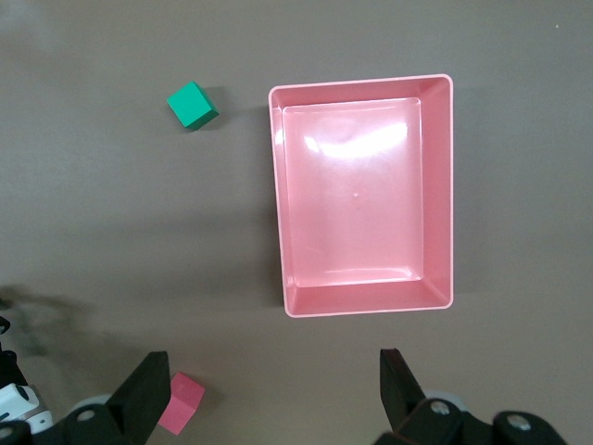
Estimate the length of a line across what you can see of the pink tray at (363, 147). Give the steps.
Actual size ≈ 32.5 cm
Edges: (359, 81), (376, 311)
Apparent size = √((376 - 359)² + (311 - 81)²) = 231 px
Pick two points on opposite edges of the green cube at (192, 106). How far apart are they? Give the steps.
Actual size ≈ 5.3 cm
Edges: (177, 117), (207, 96)
Apparent size = √((207 - 177)² + (117 - 96)²) = 37 px
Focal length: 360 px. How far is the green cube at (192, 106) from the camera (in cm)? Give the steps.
Depth = focal length · actual size / apparent size = 360 · 5.3 / 37 = 51.6 cm
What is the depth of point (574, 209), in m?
0.579
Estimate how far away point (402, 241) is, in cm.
59.6
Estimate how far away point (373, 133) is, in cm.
56.8
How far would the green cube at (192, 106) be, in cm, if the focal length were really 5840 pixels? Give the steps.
Depth = focal length · actual size / apparent size = 5840 · 5.3 / 37 = 836.5 cm
